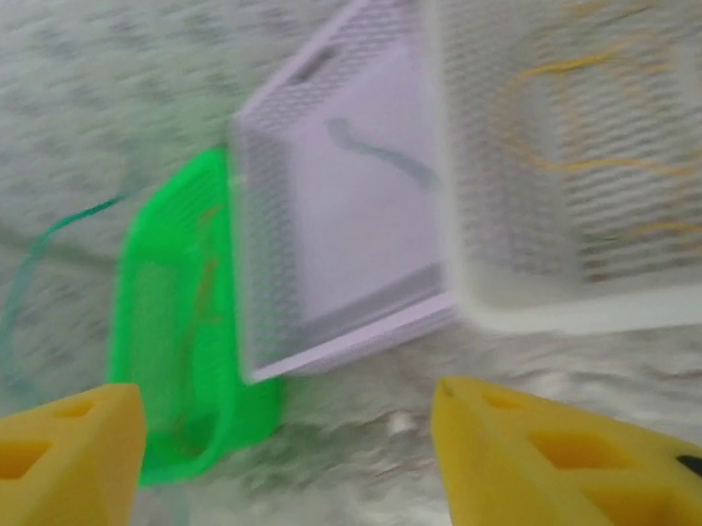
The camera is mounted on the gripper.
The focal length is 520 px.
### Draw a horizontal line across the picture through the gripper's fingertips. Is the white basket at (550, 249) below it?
No

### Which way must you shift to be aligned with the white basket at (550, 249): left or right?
Right

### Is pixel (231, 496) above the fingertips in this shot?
No

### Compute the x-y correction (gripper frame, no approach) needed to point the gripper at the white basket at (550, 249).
190 millimeters to the right and 107 millimeters down

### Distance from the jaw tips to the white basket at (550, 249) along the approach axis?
245 millimeters

